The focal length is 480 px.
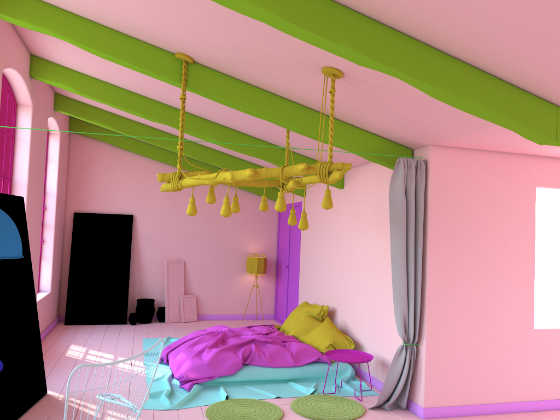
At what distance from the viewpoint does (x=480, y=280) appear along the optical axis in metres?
5.39

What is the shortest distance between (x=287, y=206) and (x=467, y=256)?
17.6 feet

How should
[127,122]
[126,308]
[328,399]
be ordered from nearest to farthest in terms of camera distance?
[328,399]
[127,122]
[126,308]

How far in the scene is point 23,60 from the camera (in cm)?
600

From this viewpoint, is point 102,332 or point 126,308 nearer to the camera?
point 102,332

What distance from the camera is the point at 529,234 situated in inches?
220

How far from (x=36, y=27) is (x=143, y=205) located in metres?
5.94

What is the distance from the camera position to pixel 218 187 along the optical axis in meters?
10.7

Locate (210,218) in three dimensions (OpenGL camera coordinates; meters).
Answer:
(-1.51, -0.06, -10.62)

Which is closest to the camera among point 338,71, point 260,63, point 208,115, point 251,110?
point 338,71

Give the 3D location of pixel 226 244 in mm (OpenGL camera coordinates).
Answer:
(-1187, -630, -10689)

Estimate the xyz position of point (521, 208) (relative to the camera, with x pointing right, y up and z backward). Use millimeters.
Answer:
(2783, 86, -5578)

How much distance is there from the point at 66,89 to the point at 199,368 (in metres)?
4.09

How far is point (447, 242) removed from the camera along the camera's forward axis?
208 inches

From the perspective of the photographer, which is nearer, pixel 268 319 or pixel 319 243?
pixel 319 243

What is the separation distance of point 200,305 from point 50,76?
5.72 m

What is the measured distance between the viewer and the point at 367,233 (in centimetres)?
665

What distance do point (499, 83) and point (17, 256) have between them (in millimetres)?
3344

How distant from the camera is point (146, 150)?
10159mm

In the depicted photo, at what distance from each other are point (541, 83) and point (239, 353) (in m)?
4.52

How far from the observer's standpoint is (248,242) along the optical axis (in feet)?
35.5

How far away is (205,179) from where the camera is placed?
4482mm

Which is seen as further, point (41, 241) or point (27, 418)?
point (41, 241)
